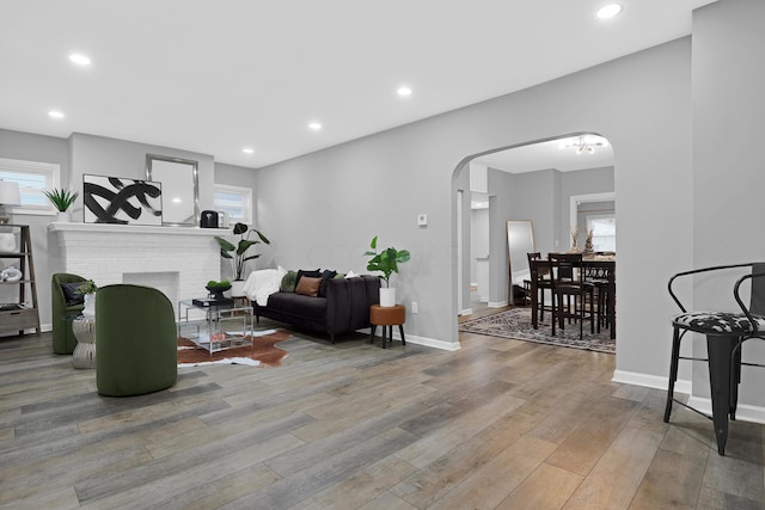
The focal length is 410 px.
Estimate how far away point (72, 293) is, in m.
4.258
